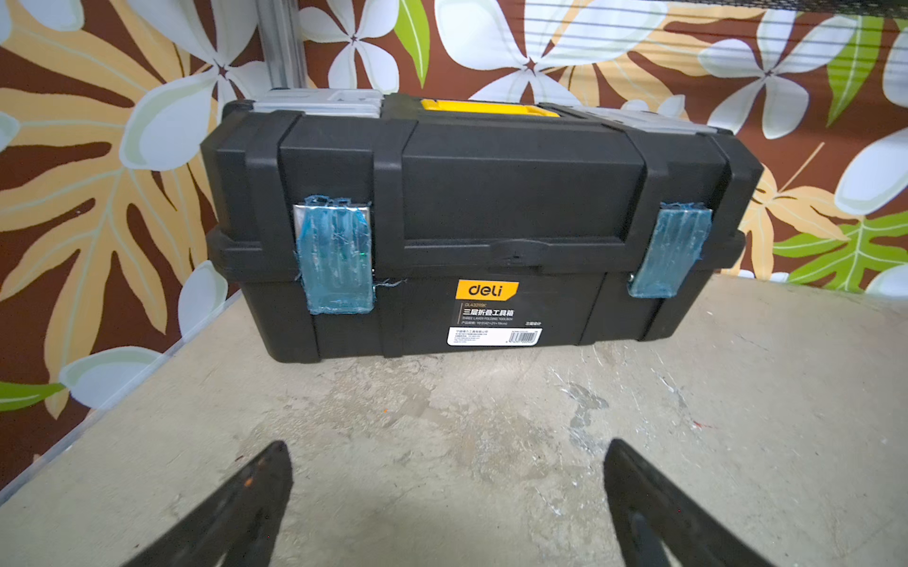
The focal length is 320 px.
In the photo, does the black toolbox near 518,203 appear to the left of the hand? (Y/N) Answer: N
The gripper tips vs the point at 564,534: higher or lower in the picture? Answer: higher
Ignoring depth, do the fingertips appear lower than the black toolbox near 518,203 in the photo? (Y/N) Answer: Y
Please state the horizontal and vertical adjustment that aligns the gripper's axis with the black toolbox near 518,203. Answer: 46 mm right, 32 mm up
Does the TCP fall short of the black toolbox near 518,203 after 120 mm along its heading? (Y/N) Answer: Y
